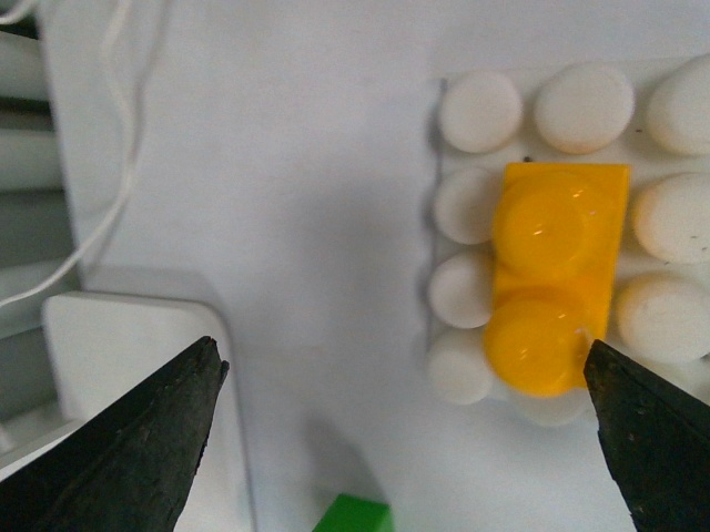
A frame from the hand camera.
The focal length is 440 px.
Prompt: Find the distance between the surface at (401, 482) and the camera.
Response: About 22.3 cm.

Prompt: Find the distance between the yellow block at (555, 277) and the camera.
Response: About 11.7 cm.

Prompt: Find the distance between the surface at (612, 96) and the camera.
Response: About 13.2 cm.

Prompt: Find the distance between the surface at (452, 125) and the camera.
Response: About 15.7 cm.

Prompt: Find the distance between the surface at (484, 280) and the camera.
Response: About 16.1 cm.

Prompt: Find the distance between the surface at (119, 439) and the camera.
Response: About 6.7 cm.

